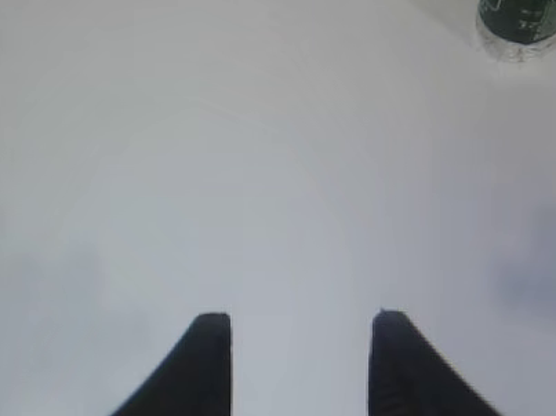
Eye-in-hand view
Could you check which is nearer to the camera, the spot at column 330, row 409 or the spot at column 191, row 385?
the spot at column 191, row 385
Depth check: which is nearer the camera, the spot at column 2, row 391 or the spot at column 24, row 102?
the spot at column 2, row 391
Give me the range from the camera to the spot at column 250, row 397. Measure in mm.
429 millimeters
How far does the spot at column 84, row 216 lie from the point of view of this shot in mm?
492 millimeters
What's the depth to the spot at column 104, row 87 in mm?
530 millimeters
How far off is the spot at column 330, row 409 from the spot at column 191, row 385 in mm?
345 millimeters
